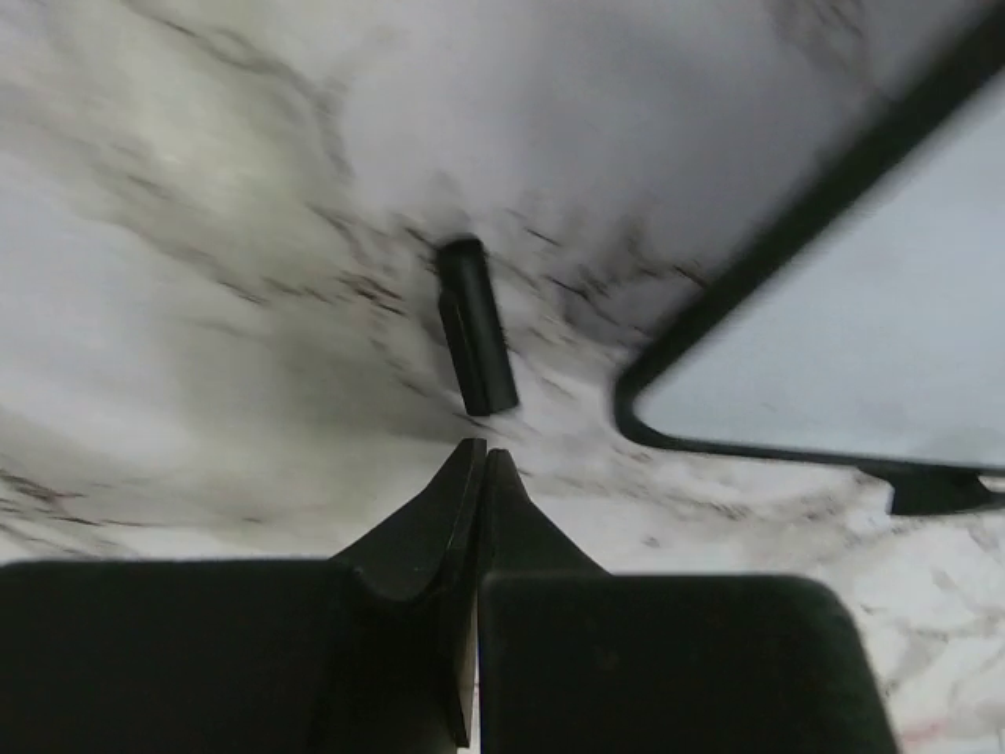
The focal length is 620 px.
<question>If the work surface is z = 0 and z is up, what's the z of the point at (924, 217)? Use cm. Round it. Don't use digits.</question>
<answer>six centimetres</answer>
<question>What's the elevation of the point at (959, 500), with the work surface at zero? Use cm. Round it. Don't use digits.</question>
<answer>three centimetres</answer>
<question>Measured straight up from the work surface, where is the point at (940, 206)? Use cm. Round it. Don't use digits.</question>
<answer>six centimetres</answer>
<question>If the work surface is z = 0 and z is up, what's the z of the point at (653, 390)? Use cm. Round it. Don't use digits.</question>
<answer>four centimetres</answer>
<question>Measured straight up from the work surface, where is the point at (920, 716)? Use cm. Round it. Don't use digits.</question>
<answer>zero centimetres</answer>
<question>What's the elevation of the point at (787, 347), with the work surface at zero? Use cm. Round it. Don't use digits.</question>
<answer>five centimetres</answer>
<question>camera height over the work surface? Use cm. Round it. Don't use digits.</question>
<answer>twelve centimetres</answer>
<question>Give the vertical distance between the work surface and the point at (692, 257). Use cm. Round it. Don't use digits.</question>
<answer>zero centimetres</answer>
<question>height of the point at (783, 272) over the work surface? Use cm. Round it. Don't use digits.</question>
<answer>six centimetres</answer>
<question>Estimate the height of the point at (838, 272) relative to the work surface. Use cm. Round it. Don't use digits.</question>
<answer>six centimetres</answer>
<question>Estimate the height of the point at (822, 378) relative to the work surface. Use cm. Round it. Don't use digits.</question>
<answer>four centimetres</answer>
